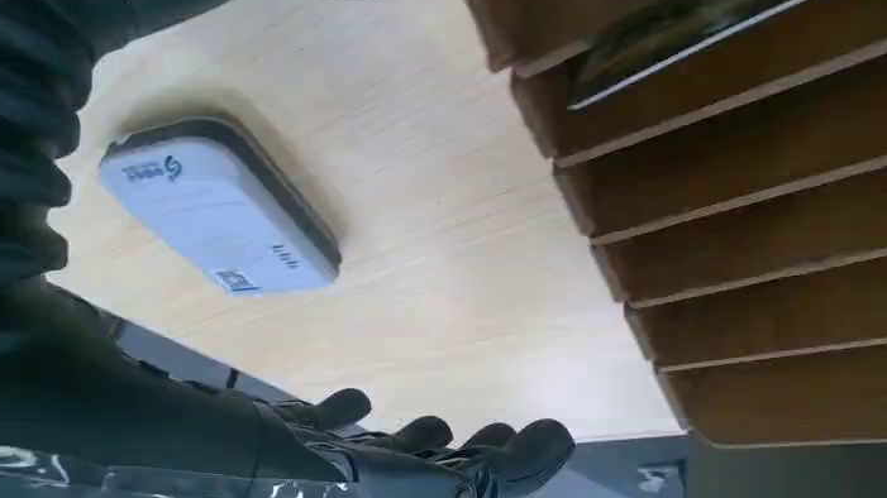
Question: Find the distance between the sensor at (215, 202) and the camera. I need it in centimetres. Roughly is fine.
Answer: It's 31 cm away.

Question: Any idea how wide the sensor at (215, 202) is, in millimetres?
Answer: About 135 mm, judging by the image.

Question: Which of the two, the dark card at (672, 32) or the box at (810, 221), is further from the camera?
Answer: That would be the box.

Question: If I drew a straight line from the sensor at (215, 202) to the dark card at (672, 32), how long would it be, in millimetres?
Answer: About 264 mm, straight-line.

